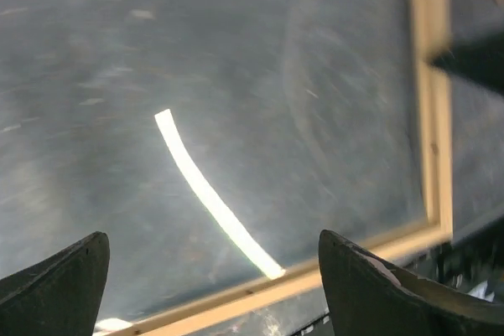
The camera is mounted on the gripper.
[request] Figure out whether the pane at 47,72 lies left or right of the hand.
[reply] left
